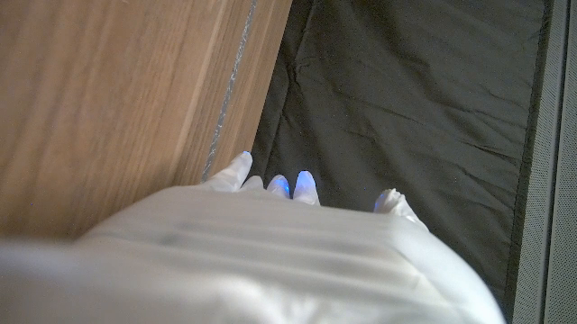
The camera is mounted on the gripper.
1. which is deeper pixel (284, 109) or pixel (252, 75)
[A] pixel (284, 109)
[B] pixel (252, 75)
A
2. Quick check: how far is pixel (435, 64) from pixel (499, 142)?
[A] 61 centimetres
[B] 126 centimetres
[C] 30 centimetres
C
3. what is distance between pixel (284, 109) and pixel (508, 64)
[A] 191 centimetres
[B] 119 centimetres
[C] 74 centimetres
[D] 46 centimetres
C
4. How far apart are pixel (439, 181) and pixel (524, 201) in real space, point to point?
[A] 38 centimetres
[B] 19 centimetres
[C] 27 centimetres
C
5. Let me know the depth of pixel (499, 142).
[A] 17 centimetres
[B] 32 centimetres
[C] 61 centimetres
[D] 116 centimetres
C
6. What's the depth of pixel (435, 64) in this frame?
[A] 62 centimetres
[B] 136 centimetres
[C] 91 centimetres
A
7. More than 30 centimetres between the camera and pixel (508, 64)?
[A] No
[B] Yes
B
